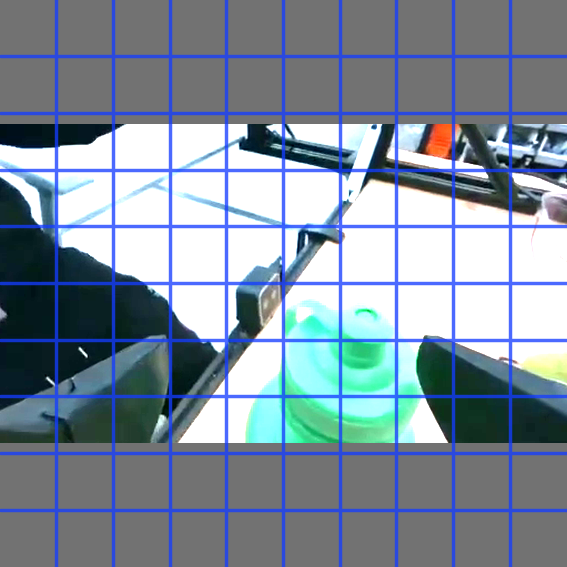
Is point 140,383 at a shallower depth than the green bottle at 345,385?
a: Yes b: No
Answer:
a
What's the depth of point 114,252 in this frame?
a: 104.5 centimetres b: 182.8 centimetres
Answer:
b
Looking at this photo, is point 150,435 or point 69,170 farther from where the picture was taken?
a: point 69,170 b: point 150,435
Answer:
a
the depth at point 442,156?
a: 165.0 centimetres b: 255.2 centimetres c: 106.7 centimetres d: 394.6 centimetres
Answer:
b
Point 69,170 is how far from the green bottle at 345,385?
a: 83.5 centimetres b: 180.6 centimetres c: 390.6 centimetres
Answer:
a
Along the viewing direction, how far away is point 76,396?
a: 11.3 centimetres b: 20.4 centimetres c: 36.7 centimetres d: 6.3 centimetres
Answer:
d
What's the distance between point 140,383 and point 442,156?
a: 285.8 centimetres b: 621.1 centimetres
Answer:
a
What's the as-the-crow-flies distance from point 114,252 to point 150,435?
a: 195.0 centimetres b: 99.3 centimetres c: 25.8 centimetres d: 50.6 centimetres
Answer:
a
